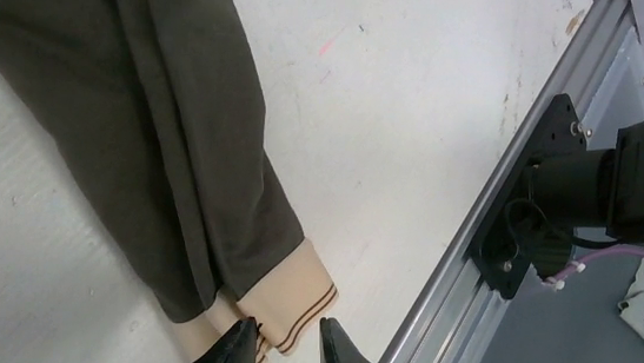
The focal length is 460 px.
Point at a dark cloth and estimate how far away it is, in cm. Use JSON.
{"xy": [125, 55], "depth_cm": 18.4}
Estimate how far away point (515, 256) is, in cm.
37.2
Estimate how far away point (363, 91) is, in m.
0.287
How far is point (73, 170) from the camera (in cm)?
18.0
